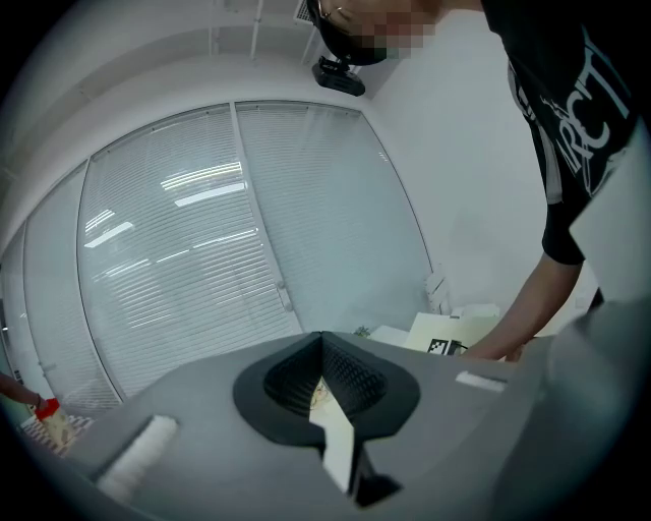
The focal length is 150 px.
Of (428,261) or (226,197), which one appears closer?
(226,197)

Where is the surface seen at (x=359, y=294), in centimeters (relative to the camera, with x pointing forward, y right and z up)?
(81.9, 18.4, -19.0)

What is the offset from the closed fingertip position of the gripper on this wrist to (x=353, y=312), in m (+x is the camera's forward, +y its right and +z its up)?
(0.684, 0.140, -0.231)

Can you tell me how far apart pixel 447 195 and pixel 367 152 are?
2.265 feet

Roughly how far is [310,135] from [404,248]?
38.86 inches

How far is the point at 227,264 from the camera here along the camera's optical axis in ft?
1.90

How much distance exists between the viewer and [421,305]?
103.0cm

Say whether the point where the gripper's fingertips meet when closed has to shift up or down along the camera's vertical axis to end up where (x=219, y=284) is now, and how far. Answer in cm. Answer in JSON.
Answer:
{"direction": "down", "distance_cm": 4.7}

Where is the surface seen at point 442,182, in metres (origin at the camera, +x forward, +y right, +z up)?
(0.934, 0.895, 0.594)

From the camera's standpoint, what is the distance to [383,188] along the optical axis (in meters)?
1.00

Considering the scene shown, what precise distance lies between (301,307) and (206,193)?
0.69 m

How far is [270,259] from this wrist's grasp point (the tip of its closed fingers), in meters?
0.60

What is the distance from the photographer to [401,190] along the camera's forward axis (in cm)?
108.3

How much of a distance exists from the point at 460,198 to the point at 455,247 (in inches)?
14.63

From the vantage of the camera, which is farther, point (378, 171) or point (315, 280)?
point (378, 171)

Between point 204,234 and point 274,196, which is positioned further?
point 274,196

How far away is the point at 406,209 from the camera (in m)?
1.07

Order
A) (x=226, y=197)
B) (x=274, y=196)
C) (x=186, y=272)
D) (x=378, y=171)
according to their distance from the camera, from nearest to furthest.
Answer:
1. (x=186, y=272)
2. (x=226, y=197)
3. (x=274, y=196)
4. (x=378, y=171)

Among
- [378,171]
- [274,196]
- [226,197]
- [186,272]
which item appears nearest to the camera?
[186,272]

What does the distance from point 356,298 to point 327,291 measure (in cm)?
18.0

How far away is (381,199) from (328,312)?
0.81 metres

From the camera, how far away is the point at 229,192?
1.992 ft

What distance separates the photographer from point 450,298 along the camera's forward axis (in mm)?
1081

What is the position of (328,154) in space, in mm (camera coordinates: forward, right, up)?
(858, 13, 671)

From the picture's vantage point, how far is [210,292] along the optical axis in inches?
21.13

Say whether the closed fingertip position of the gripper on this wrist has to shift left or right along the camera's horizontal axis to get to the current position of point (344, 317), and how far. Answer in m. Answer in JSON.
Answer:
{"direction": "right", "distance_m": 0.088}

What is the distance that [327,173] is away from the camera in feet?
2.74
